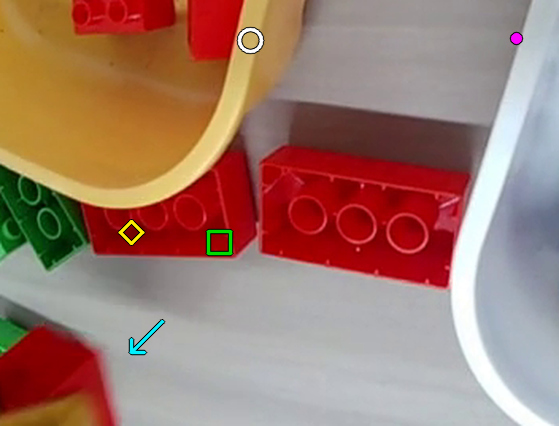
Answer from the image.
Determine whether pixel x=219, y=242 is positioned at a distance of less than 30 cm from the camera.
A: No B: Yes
B
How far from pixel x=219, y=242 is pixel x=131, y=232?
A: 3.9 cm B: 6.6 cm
A
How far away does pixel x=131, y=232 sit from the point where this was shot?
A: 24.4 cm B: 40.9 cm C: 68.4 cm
A
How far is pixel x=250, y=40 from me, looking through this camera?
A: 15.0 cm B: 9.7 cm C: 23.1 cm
A
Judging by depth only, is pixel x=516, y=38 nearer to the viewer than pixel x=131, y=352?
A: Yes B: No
A
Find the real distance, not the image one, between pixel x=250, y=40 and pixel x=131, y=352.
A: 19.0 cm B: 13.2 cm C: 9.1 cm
A
